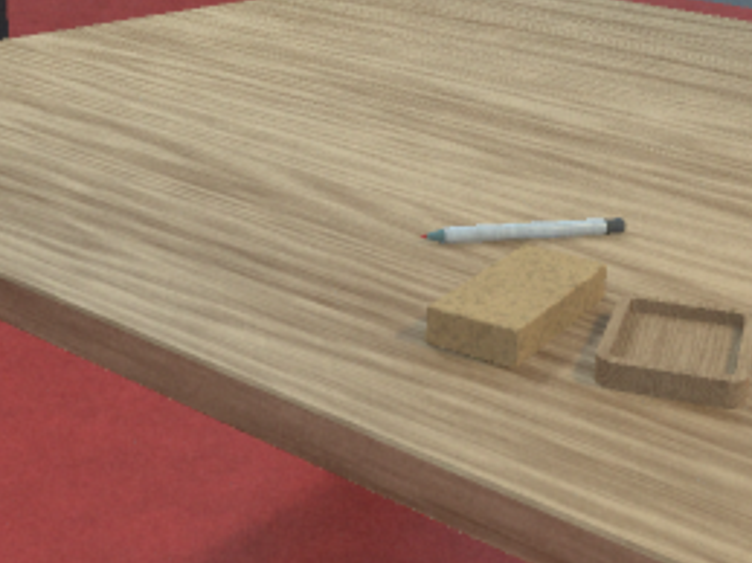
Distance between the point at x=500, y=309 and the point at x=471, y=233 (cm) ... 14
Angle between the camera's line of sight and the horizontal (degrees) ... 23
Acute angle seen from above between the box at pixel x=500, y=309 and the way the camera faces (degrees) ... 33
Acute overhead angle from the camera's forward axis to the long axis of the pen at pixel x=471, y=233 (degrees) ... 78
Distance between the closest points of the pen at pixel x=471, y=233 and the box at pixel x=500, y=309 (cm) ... 5
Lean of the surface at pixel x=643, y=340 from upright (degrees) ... 90
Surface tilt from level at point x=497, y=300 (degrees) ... 0
